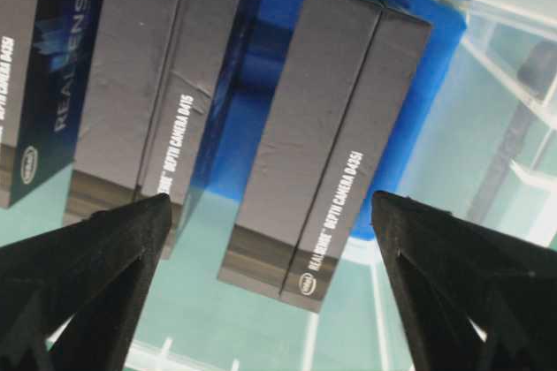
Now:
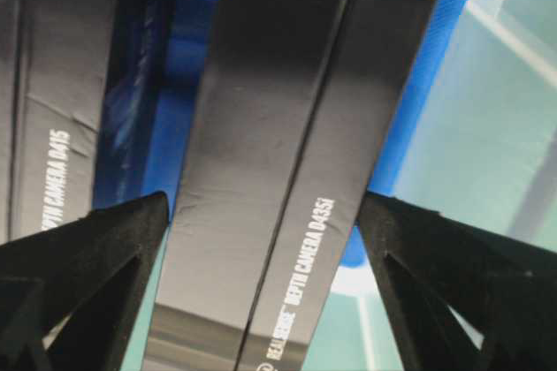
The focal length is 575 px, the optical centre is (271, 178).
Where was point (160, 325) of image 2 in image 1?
[237, 242]
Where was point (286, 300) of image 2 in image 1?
[326, 225]
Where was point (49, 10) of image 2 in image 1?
[193, 18]
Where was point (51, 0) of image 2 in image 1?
[195, 12]
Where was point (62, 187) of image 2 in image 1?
[182, 134]
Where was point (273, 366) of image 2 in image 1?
[312, 275]
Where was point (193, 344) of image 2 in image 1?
[256, 255]
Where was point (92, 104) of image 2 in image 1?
[211, 79]
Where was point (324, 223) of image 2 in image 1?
[355, 169]
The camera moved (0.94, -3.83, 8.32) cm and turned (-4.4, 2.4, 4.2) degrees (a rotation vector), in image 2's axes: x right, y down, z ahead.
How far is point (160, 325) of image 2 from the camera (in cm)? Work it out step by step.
In image 1: (237, 242)
Lens distortion: small
Without the rotation = (237, 242) rotated by (4.4, -2.4, -4.2) degrees = (216, 201)
Parallax in y = 201 - 325 = -124 px
Pixels from centre = 201 - 178 = 23 px
Depth = (focal length * move down - pixels from centre * move ahead) / parallax = (575 * (-3.83) - 23 * 8.32) / (-124) = (-2202.25 - 191.36) / (-124) = -2393.61 / (-124) = 19.3 cm
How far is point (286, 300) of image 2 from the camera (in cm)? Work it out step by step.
In image 1: (326, 225)
Lens distortion: small
Without the rotation = (326, 225) rotated by (4.4, -2.4, -4.2) degrees = (303, 177)
Parallax in y = 177 - 300 = -123 px
Pixels from centre = 177 - 178 = -1 px
Depth = (focal length * move down - pixels from centre * move ahead) / parallax = (575 * (-3.83) - (-1) * 8.32) / (-123) = (-2202.25 - (-8.32)) / (-123) = -2193.93 / (-123) = 17.8 cm
